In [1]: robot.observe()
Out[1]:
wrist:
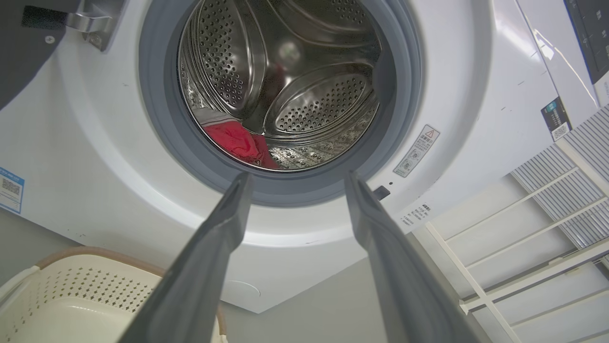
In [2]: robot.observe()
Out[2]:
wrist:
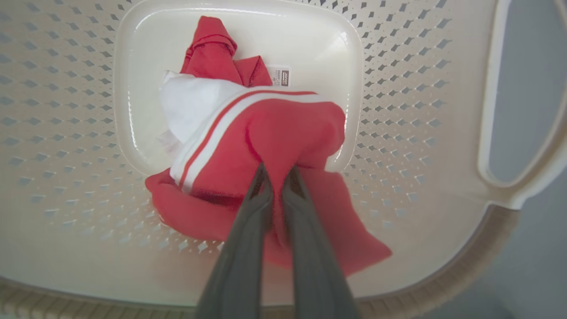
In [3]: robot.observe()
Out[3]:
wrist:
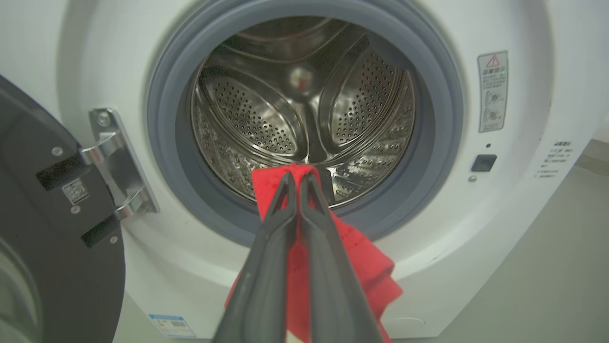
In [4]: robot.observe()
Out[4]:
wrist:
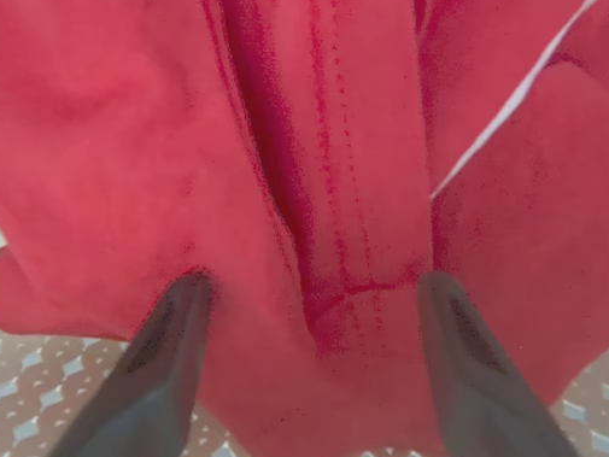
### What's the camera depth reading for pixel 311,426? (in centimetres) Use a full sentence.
From where the picture was taken, pixel 311,426 is about 13.1 cm away.

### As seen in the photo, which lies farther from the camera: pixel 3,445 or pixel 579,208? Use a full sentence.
Depth comparison of pixel 3,445 and pixel 579,208: the farther is pixel 3,445.

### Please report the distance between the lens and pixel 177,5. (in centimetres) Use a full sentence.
Seen from the camera, pixel 177,5 lies at a depth of 10.1 cm.

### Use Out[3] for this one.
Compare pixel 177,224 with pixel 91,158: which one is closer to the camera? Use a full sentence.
Of pixel 177,224 and pixel 91,158, the shallower in depth is pixel 91,158.

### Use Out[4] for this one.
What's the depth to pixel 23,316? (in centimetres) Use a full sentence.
The image puts pixel 23,316 at a depth of 14.5 cm.

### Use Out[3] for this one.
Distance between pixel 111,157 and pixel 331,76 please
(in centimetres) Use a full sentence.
The distance separating pixel 111,157 and pixel 331,76 is roughly 49.1 cm.

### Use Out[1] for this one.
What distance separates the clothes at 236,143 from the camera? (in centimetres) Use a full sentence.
The scene depth at the clothes at 236,143 is 46.1 cm.

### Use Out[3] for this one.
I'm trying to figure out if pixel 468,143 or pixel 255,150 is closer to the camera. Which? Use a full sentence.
Of pixel 468,143 and pixel 255,150, nearest the camera position is pixel 468,143.

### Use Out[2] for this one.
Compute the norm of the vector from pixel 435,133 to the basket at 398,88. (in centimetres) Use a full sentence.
The basket at 398,88 lies at a distance from pixel 435,133 of about 5.9 cm.

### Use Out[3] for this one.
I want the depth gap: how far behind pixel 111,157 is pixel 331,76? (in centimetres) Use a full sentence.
With pixel 111,157 set to zero depth, pixel 331,76 sits at 33.2 cm.

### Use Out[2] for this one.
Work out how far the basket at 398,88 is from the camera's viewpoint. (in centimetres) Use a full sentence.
The camera sees the basket at 398,88 at a depth of 18.6 cm.

